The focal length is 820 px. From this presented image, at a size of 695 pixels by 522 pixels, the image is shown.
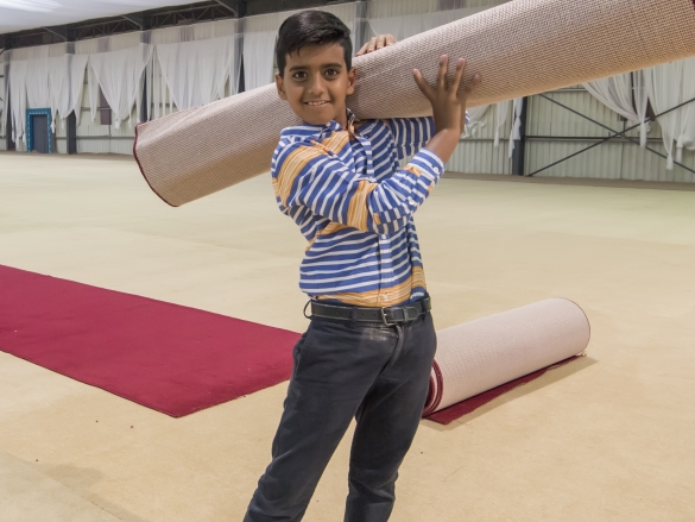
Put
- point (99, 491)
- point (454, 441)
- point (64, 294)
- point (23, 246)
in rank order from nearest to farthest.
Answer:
point (99, 491)
point (454, 441)
point (64, 294)
point (23, 246)

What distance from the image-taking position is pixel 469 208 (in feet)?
38.3

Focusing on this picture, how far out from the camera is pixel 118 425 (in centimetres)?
316

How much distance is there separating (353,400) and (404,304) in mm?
225

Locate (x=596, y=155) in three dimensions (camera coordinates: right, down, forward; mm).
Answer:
(5529, -2429, 19402)

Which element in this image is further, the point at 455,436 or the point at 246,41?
the point at 246,41

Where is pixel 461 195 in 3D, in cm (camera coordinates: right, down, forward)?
(184, -111, 1401)

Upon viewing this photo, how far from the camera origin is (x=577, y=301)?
5752mm

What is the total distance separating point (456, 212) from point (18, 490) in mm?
9005

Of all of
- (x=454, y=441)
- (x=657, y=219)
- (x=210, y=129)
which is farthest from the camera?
(x=657, y=219)

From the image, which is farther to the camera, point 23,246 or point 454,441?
point 23,246

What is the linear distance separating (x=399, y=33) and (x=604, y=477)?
19318 millimetres

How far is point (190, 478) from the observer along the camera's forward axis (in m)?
2.75

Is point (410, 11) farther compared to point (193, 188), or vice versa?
point (410, 11)

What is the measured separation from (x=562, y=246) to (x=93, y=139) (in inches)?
965

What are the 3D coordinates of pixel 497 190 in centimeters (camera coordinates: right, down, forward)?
(264, -130, 1533)

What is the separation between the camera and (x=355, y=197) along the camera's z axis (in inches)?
63.0

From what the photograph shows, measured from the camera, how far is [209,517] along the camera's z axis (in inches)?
98.7

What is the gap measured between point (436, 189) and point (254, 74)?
1036 cm

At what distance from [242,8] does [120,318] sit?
21020 millimetres

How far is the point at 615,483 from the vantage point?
295cm

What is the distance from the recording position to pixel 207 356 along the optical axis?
4.08m

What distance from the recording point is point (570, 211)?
38.2 ft
